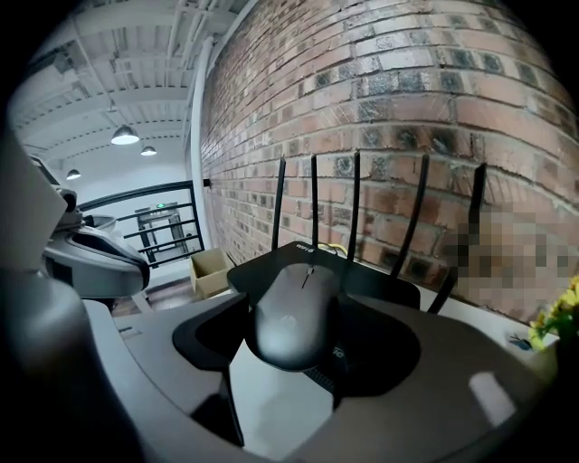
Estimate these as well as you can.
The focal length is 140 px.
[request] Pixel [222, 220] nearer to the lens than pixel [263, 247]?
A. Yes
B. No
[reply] B.
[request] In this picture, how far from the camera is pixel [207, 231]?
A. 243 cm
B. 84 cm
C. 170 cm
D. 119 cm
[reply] D.
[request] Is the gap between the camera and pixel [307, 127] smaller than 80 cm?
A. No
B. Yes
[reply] B.
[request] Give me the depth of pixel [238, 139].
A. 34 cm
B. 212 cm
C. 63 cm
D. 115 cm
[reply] C.
